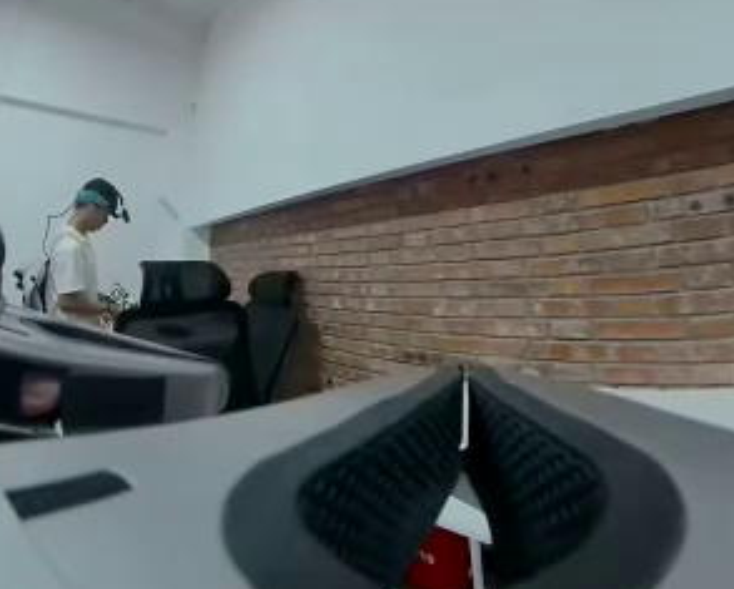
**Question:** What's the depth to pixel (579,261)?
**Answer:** 910 millimeters

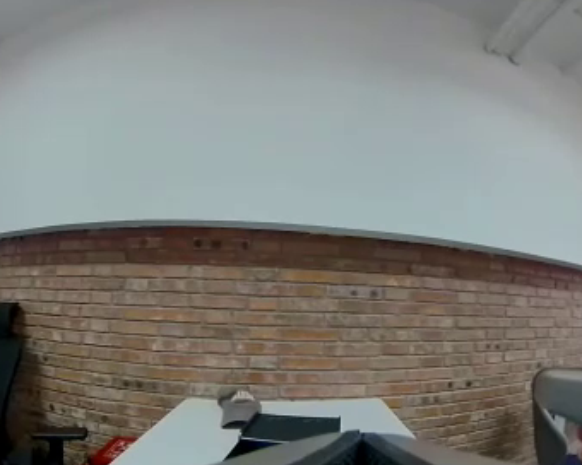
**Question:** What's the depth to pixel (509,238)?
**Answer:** 929 millimeters

